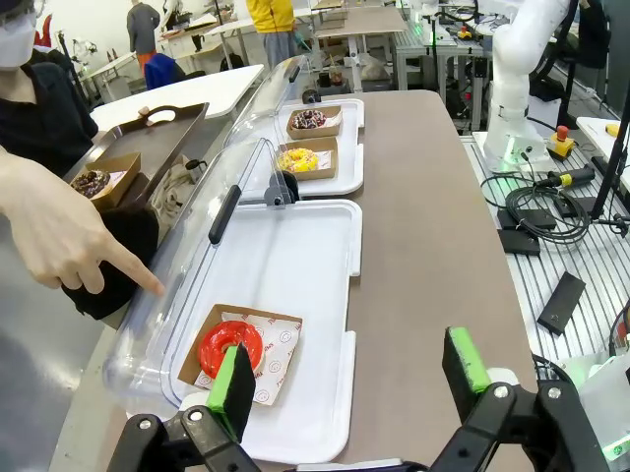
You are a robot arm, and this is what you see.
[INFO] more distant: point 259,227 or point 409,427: Point 259,227
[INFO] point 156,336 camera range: 31.0 cm
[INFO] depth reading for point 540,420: 7.7 cm
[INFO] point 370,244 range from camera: 60.1 cm
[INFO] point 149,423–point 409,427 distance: 37.3 cm
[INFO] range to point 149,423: 8.7 cm
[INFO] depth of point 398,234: 60.9 cm
